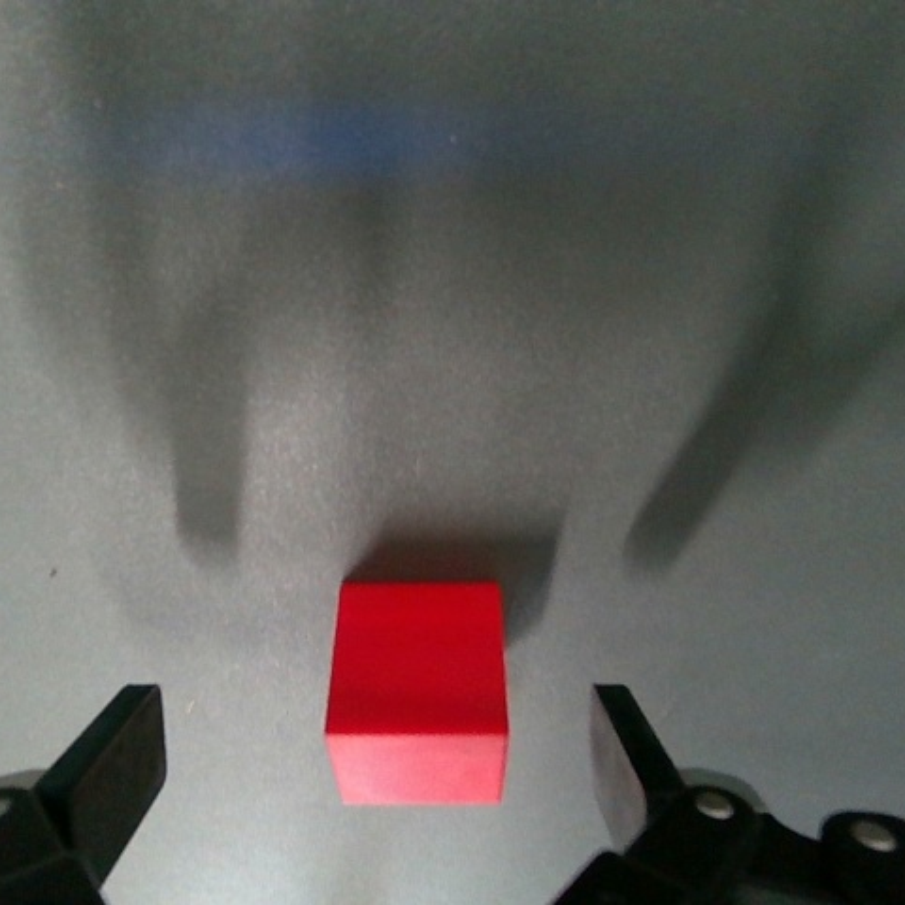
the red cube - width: 3 cm
